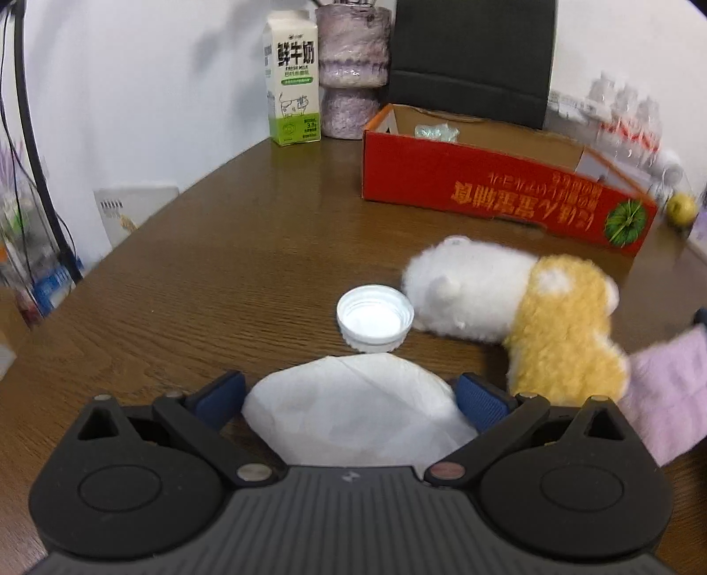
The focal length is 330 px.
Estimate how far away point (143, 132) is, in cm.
69.1
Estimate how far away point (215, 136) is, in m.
0.68
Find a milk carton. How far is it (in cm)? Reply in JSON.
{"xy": [290, 32], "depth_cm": 37.4}
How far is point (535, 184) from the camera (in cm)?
26.3
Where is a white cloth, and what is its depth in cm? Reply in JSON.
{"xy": [371, 410], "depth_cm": 13.0}
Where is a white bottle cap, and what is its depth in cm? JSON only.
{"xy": [374, 316], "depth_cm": 17.4}
